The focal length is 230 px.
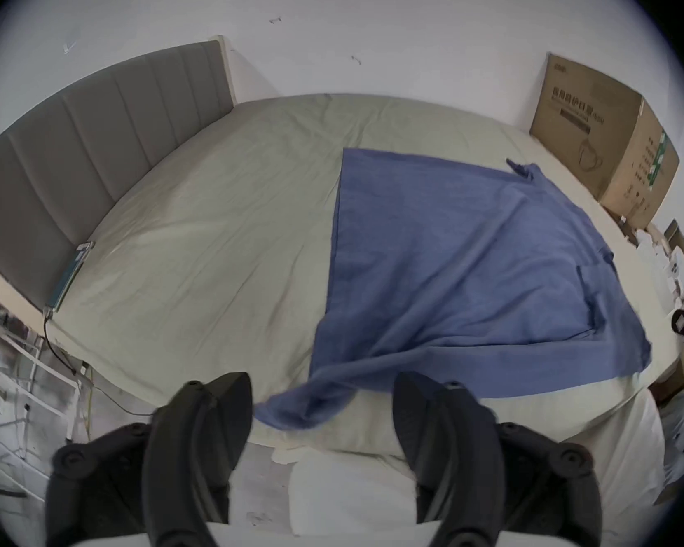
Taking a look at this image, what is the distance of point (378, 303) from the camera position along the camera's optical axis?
9.10 inches

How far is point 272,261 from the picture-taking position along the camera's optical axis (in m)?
0.27

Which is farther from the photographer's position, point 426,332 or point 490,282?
point 490,282

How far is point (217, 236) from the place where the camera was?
29.2 centimetres

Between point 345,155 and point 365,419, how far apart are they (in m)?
0.44

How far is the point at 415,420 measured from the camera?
0.262 ft

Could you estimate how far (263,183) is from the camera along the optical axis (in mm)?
371

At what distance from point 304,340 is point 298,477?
0.13m

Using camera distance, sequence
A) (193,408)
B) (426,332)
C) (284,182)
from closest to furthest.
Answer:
(193,408)
(426,332)
(284,182)

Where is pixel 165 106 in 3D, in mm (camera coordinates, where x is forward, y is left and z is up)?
(457, 529, 525)

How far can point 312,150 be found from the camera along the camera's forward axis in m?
0.45

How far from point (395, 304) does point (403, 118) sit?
2.172 feet

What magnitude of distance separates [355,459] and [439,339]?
5.10 inches

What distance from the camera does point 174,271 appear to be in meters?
0.25

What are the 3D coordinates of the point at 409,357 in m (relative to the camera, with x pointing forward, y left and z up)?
(0.172, -0.054, -0.065)

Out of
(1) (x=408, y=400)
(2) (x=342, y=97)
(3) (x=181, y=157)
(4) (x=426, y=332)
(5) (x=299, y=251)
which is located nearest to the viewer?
(1) (x=408, y=400)

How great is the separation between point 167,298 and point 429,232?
1.144 ft

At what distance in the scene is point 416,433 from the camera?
0.249 feet

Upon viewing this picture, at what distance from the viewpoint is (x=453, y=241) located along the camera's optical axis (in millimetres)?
296

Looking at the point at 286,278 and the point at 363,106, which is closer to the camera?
the point at 286,278

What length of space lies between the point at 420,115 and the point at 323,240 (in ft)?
2.25

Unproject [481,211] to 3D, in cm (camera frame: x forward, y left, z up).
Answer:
(34.0, -23.3, 10.2)

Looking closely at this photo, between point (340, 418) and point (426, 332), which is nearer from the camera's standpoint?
point (340, 418)
